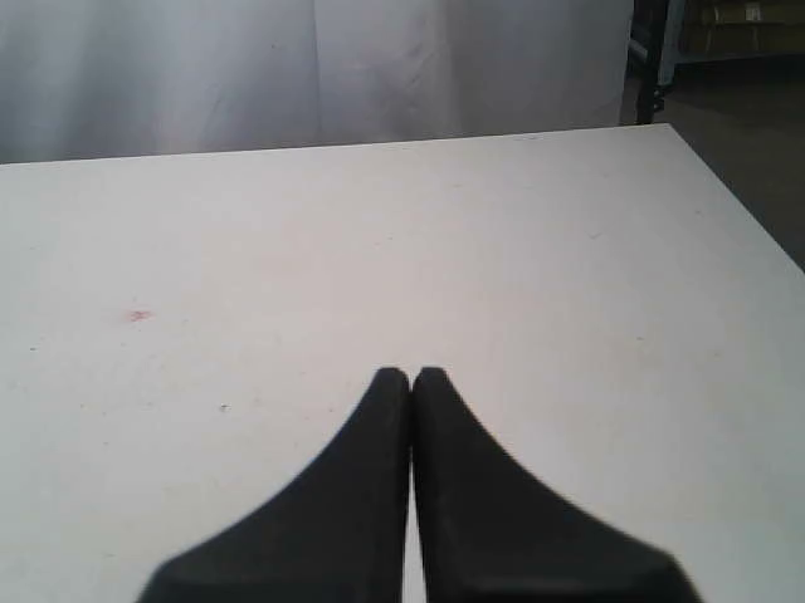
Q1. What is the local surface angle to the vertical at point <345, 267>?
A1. about 90 degrees

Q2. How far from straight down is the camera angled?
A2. about 52 degrees

